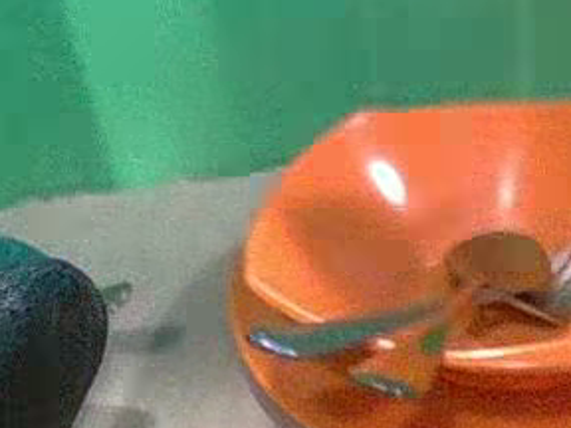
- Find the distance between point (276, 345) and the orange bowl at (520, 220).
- 0.177 m.
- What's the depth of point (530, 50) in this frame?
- 0.437 m.
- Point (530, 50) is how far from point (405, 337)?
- 0.265 m.
